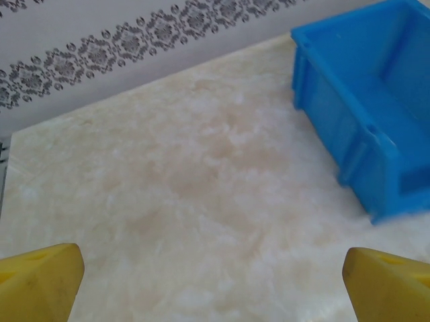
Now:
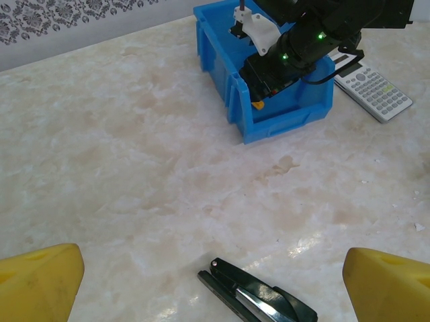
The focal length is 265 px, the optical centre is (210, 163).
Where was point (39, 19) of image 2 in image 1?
[105, 55]
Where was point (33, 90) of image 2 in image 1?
[94, 134]
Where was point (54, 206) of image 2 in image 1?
[103, 291]
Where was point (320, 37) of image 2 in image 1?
moved
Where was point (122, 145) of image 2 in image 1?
[190, 209]
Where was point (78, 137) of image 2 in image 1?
[138, 195]
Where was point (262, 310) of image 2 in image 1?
out of view
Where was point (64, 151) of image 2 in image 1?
[121, 213]
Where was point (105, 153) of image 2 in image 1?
[168, 220]
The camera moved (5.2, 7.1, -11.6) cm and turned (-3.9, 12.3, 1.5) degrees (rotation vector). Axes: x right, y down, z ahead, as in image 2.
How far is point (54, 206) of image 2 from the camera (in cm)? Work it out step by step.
In image 1: (103, 291)
Lens distortion: small
With the camera's turn undone = (103, 291) rotated by (3.9, -12.3, -1.5) degrees = (38, 287)
Shift in y = 287 - 206 = 81 px
Pixels from centre = 287 - 163 = 124 px
Depth = (focal length * move down - pixels from centre * move ahead) / shift = (265 * 7.1 - 124 * (-11.6)) / 81 = (1881.5 - (-1438.4)) / 81 = 3319.9 / 81 = 41.0 cm
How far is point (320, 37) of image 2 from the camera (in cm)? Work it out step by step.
In image 1: it moved, so can't triangulate
Depth: about 30.6 cm
